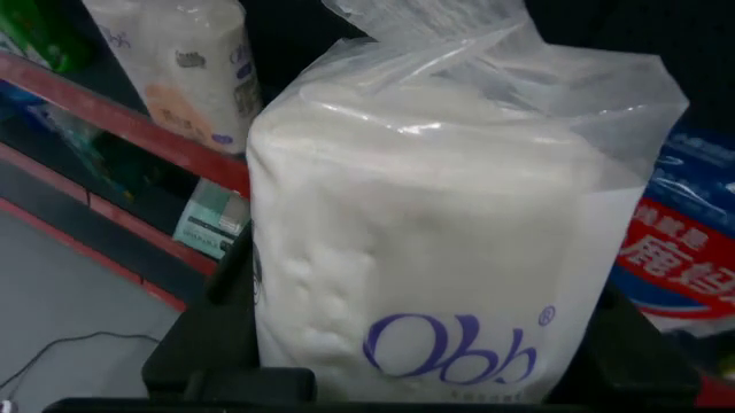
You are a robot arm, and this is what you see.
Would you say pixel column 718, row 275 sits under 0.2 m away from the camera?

nope

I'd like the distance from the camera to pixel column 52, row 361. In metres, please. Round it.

1.20 m

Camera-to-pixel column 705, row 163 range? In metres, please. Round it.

0.25 m

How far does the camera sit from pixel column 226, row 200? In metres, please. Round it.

0.83 m

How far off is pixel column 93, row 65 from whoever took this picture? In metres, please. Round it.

0.57 m

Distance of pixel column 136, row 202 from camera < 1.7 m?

yep

